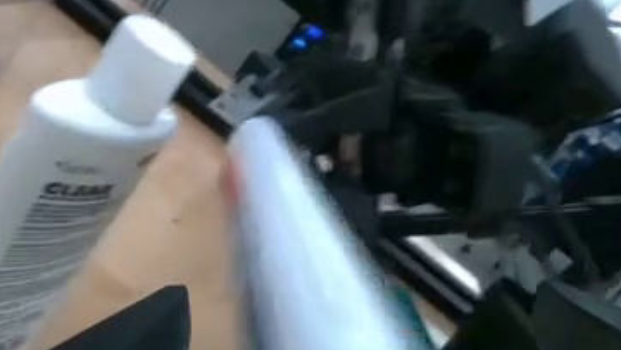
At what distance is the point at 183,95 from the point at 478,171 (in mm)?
411

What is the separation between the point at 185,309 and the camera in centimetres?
10.3

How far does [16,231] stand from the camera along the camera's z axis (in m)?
0.198

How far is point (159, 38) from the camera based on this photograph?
0.627ft

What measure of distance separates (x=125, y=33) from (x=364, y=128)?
12.5 centimetres

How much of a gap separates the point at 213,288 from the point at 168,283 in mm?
38

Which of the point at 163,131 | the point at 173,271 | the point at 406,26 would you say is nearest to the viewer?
the point at 163,131

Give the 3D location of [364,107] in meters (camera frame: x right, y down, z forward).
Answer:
(0.025, -0.031, 0.264)

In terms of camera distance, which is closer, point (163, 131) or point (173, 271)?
point (163, 131)

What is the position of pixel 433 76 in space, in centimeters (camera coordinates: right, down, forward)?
(7.8, -6.2, 35.9)

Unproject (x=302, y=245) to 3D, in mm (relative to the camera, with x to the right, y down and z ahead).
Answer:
(-2, 16, 128)

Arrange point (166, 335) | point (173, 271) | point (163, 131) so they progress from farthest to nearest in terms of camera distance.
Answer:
point (173, 271) → point (163, 131) → point (166, 335)

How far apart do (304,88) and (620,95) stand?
6.31 inches

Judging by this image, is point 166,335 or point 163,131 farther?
point 163,131

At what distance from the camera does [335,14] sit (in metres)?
0.301

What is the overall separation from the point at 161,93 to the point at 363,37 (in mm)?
120

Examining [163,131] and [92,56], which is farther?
[92,56]

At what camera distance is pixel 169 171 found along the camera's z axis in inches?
19.31

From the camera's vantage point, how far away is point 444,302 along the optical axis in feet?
2.111

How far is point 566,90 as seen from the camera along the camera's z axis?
0.298 metres

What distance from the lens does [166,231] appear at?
16.66 inches

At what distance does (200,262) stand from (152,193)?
74 millimetres

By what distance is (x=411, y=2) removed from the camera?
26.2cm
